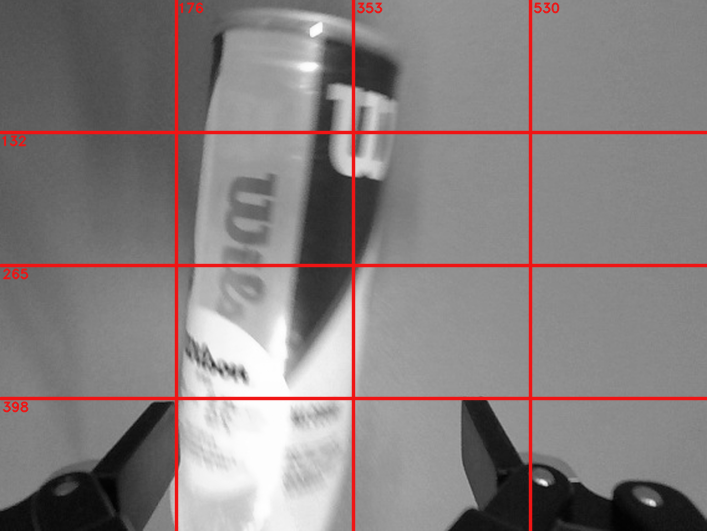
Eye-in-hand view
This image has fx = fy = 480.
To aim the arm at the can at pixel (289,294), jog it 10 millimeters to the left and 41 millimeters up.
